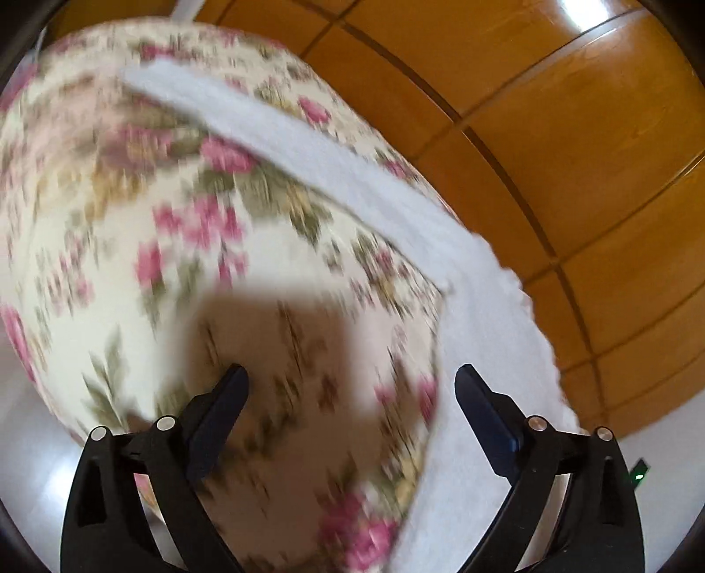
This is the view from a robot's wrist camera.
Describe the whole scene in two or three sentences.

A white garment with a long sleeve stretched out lies on a cream fabric printed with pink flowers and green leaves. Behind it is a glossy brown panelled surface crossed by dark lines. Two black gripper fingers reach in from the bottom of the view, spread apart.

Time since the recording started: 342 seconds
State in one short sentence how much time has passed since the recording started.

342 seconds have passed since the recording started.

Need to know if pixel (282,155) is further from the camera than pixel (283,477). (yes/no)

yes

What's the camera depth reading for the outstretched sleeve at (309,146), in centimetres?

25.0 centimeters

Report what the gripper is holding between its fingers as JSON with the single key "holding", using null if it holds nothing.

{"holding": null}

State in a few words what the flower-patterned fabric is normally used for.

Covering a bed

